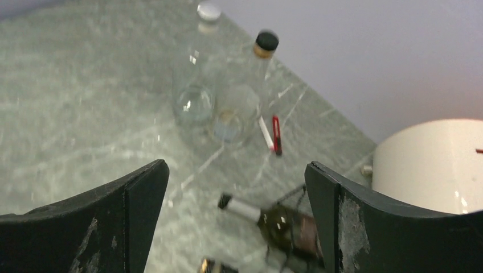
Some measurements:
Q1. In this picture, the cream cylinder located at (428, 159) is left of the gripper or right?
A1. right

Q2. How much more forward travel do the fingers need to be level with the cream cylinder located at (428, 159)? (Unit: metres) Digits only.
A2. 0.134

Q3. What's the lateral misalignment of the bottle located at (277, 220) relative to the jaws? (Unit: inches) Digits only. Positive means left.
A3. -2.2

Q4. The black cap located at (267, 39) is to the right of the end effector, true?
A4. Yes

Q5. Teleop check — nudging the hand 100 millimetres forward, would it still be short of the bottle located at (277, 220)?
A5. No

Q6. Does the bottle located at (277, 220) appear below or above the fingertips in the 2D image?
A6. Below

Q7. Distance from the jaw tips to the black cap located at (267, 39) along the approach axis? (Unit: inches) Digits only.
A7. 8.3

